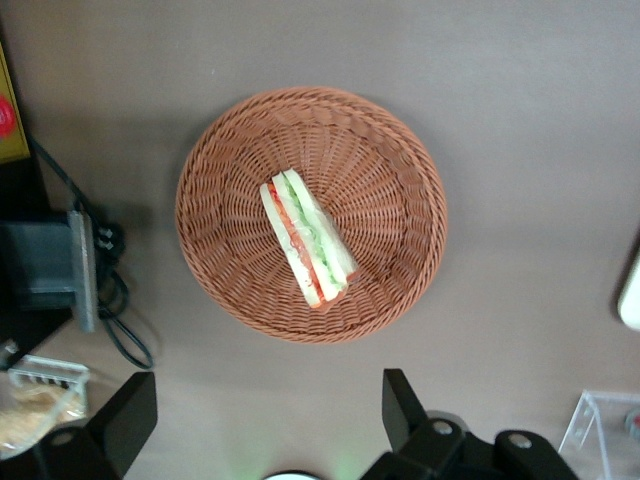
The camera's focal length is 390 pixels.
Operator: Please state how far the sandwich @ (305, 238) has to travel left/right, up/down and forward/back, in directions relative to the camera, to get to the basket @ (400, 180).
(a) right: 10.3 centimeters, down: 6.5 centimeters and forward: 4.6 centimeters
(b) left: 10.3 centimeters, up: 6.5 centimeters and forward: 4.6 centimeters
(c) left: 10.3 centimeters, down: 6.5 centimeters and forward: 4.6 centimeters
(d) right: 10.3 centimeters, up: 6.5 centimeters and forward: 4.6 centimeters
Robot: d
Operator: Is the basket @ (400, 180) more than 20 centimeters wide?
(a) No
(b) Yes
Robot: b
